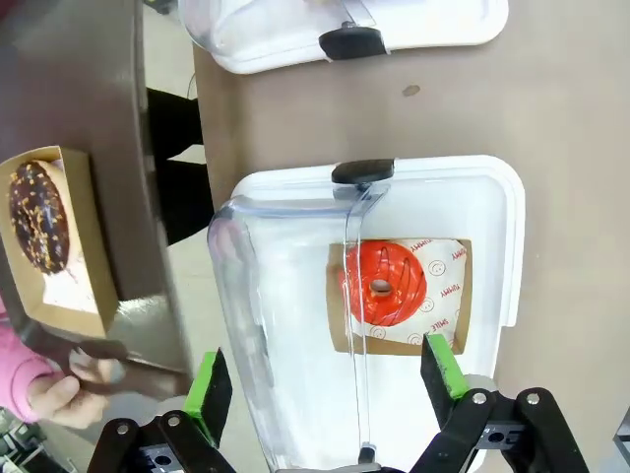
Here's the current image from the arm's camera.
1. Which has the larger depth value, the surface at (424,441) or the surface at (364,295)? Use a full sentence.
Of the pair the surface at (424,441) and the surface at (364,295), the one farther out is the surface at (424,441).
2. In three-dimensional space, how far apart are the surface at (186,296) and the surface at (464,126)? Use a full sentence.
A string stretched from the surface at (186,296) to the surface at (464,126) would measure 158.3 centimeters.
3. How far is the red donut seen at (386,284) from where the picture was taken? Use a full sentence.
From the lens, the red donut seen at (386,284) is about 35.1 centimeters away.
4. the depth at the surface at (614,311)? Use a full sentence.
The z-distance from the camera to the surface at (614,311) is 31.9 centimeters.
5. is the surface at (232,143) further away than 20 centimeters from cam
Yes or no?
yes
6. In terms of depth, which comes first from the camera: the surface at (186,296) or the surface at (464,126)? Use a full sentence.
Out of the surface at (186,296) and the surface at (464,126), closest to the camera is the surface at (464,126).
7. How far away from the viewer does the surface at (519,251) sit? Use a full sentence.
From where the picture was taken, the surface at (519,251) is about 31.2 centimeters away.
